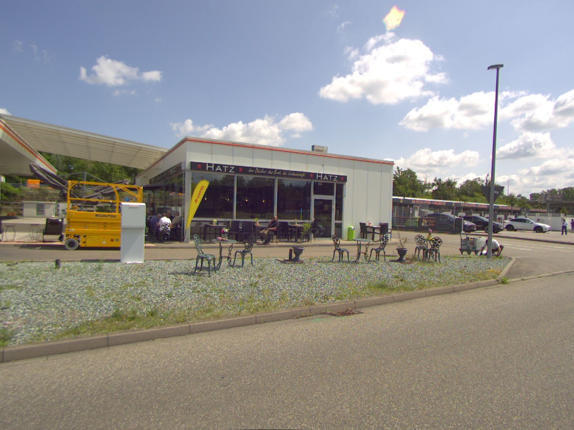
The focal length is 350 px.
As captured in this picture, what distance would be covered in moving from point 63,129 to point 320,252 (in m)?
15.6

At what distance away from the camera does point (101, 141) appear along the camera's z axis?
21.4 m

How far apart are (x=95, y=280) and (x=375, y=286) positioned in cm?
557

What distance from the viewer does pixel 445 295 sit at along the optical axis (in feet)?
24.0

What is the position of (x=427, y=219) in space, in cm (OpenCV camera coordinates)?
(1216, 40, 3129)

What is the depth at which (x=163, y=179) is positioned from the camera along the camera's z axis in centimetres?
2006

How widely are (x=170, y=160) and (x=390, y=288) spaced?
550 inches

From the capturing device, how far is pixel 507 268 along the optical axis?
36.8 feet

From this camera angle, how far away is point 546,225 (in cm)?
4211

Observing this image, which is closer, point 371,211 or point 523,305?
point 523,305

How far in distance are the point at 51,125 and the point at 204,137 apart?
9511mm

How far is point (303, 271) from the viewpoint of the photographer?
8584 millimetres

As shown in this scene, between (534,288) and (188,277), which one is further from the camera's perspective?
(534,288)

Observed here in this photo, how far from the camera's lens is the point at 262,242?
51.0 feet

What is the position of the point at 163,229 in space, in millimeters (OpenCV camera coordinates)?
(-5192, 584, 14566)

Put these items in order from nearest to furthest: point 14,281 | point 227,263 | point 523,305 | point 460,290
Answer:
1. point 14,281
2. point 523,305
3. point 460,290
4. point 227,263

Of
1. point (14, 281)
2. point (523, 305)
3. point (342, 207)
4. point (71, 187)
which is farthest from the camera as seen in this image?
point (342, 207)

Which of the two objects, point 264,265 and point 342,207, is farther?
point 342,207

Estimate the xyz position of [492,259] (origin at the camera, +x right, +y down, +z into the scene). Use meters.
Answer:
(7.46, 1.55, 13.17)

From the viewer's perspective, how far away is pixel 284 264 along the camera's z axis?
30.3 feet

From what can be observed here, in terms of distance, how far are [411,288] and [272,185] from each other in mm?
10589

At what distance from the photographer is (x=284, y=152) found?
17.5m

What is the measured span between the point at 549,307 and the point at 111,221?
1183cm
